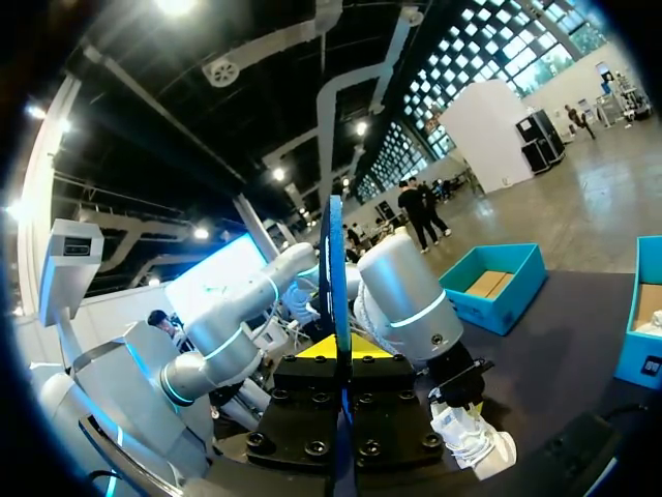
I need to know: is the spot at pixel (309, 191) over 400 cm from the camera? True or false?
true
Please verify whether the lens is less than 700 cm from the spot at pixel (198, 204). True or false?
true
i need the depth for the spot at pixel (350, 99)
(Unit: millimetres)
Looks like 4919 mm.
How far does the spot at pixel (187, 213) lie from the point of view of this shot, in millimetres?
Approximately 4970 mm.
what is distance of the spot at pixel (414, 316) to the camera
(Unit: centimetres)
The spot at pixel (414, 316) sits about 27.2 cm away.
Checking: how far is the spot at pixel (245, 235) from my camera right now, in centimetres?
Depth: 192.0 cm.
